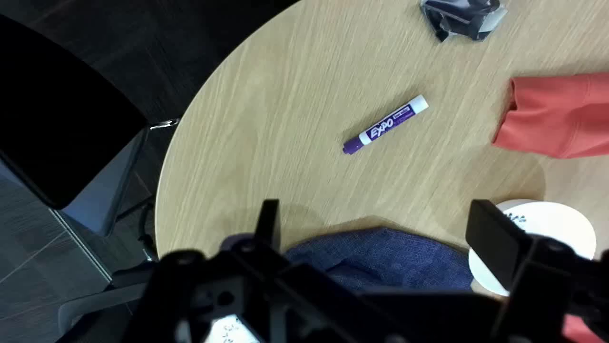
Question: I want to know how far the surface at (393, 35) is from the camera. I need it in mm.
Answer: 409 millimeters from the camera.

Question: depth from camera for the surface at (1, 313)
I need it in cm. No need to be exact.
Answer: The camera is 181 centimeters from the surface at (1, 313).

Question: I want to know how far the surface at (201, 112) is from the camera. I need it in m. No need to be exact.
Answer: I'd estimate 0.48 meters.

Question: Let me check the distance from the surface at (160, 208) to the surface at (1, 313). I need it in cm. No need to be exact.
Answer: I'd say 197 centimeters.

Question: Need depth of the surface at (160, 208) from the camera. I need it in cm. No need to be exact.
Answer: 55 centimeters or so.

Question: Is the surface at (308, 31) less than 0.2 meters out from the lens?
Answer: No.

